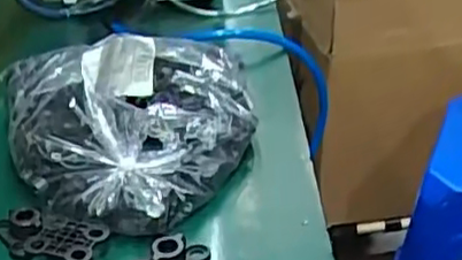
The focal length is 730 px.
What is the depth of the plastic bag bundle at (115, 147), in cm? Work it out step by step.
Edges: (7, 128), (257, 128)
True size ~ 24.3 cm
Size in pixels = 257 - 7 = 250 px
Depth = focal length * true size / size in pixels = 730 * 24.3 / 250 = 71.0 cm
